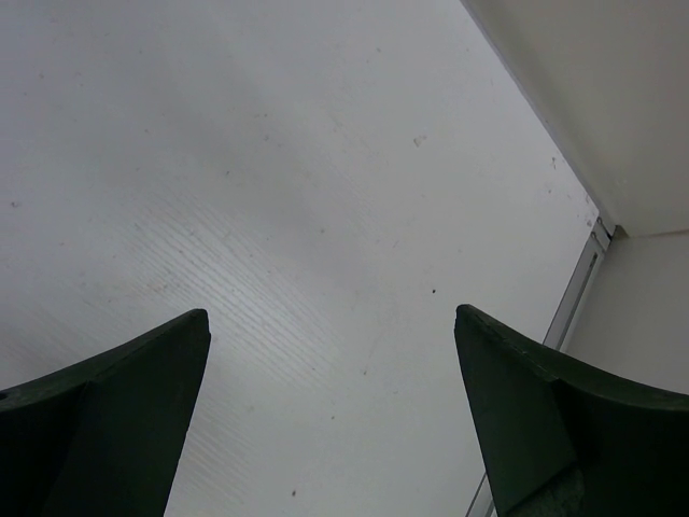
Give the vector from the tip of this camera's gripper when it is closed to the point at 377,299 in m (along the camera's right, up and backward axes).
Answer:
(0.032, -0.014, -0.224)

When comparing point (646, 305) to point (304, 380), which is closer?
point (304, 380)

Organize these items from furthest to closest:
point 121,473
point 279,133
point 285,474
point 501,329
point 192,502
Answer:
point 279,133 > point 285,474 > point 192,502 > point 501,329 > point 121,473

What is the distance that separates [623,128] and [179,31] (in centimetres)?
50.6

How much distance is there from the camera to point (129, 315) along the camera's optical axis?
0.895 ft

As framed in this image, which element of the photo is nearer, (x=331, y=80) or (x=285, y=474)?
(x=285, y=474)

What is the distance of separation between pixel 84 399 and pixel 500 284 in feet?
1.427

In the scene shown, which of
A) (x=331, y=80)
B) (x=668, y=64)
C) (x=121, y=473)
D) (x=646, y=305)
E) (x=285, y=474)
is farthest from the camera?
(x=646, y=305)

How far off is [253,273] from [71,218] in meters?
0.121

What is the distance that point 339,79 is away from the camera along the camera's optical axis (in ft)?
1.238

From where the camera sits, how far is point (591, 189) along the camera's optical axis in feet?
1.894

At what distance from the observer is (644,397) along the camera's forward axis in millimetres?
67

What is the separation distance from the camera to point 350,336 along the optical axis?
1.165ft

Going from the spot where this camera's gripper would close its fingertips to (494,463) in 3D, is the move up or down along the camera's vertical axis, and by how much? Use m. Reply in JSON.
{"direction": "down", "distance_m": 0.033}

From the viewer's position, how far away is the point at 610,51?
0.460 meters

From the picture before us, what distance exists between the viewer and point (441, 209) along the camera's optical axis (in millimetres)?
424

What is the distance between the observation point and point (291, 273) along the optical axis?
334 mm

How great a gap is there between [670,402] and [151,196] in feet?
0.967

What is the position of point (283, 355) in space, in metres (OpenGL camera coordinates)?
(-0.048, -0.072, -0.323)

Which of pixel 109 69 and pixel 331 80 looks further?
pixel 331 80

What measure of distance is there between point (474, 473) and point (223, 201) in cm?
34.4

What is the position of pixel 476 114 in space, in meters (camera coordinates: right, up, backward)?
(0.143, 0.162, -0.467)

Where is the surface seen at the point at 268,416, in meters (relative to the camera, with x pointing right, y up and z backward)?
(-0.058, -0.114, -0.313)

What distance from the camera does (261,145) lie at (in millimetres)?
332

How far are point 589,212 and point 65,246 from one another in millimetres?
589

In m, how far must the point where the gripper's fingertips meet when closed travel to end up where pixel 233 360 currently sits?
0.179

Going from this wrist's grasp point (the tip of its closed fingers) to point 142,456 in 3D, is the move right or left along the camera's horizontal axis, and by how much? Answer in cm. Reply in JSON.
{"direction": "left", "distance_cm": 4.4}
